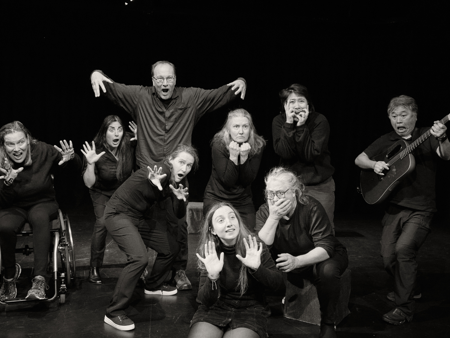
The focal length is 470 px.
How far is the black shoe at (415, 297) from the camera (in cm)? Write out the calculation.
Edge pixels: (386, 295), (421, 297)
Real size across the view ≈ 26.0 cm
Size in the image = √((421 - 386)² + (297 - 295)²) = 35 px
Distance = focal length × real size / size in the image = 470 × 26.0 / 35 = 349.1 cm
